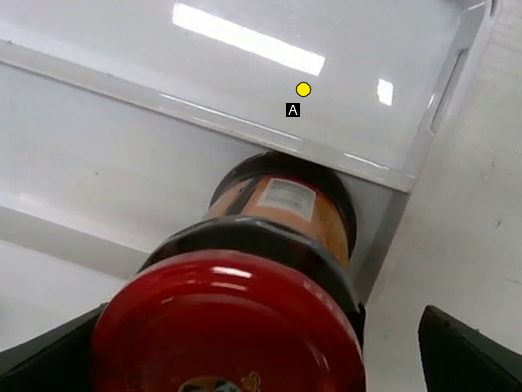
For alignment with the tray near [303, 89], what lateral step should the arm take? Right by 11 mm.
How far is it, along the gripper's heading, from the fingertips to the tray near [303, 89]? 112 mm.
